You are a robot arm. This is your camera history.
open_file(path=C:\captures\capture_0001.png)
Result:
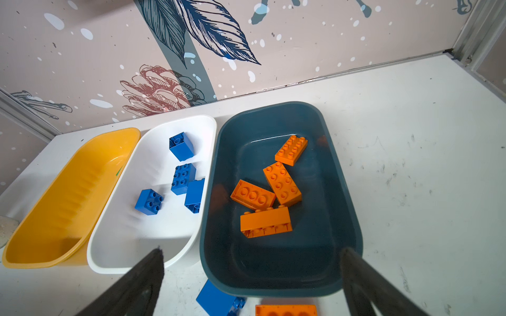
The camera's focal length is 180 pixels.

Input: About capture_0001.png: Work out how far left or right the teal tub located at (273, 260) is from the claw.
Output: Right: 2.9 centimetres.
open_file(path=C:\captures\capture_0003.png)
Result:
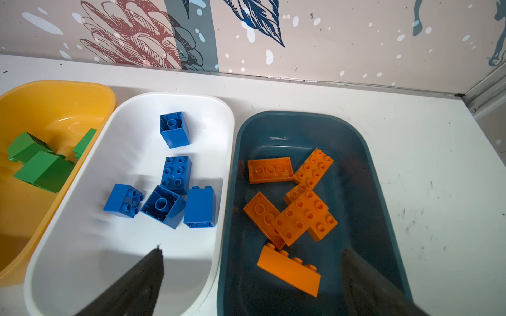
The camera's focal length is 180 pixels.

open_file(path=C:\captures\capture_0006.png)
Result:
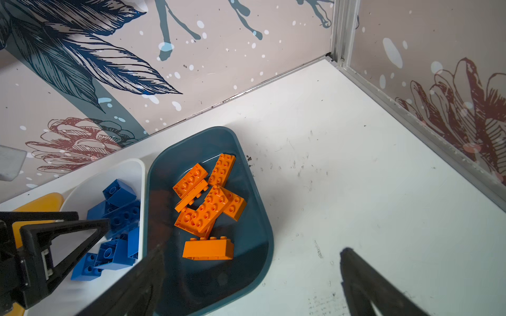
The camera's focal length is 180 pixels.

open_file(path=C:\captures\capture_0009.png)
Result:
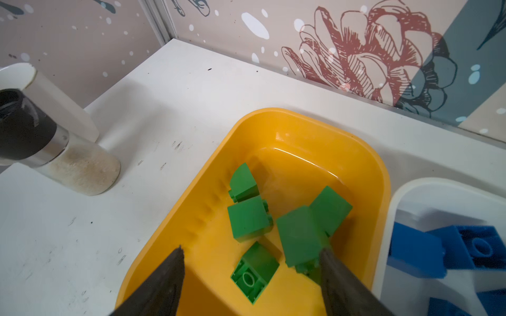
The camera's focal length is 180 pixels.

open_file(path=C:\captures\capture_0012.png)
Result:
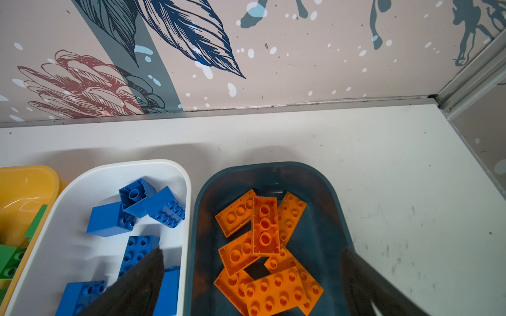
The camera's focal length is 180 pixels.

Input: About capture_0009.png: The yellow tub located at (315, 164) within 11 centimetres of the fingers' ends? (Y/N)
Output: N.
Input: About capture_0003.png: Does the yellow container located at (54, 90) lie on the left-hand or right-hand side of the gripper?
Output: Left.
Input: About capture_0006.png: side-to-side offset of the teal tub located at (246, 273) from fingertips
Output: Left: 0.6 centimetres.
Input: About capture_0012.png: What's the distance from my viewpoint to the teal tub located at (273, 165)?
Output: 22.6 centimetres.
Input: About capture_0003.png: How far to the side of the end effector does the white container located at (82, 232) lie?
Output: Left: 18.4 centimetres.
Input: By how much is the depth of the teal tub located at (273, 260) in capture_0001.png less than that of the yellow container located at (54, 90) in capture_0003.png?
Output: 4.5 centimetres.
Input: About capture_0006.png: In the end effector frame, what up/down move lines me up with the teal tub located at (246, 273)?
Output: Down: 15.5 centimetres.
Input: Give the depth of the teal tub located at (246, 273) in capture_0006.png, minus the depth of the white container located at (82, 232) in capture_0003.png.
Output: 4.8 centimetres.
